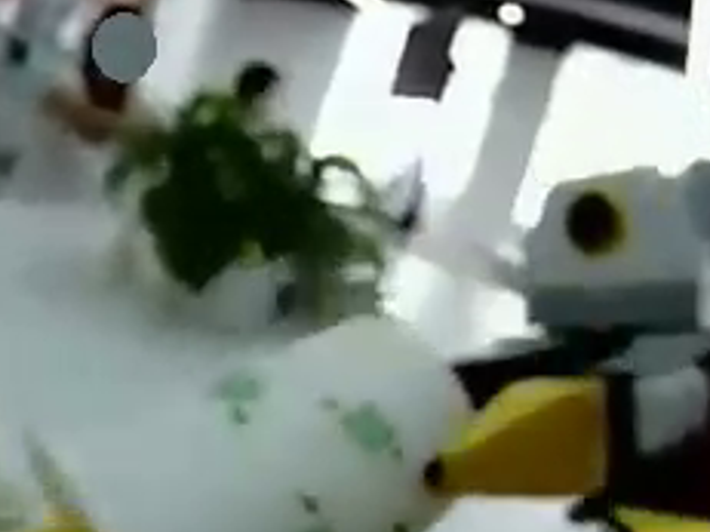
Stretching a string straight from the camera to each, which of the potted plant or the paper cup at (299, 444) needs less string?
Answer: The paper cup
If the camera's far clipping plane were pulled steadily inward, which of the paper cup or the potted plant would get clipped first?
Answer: The potted plant
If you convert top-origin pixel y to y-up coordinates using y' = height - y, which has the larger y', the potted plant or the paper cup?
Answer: The potted plant
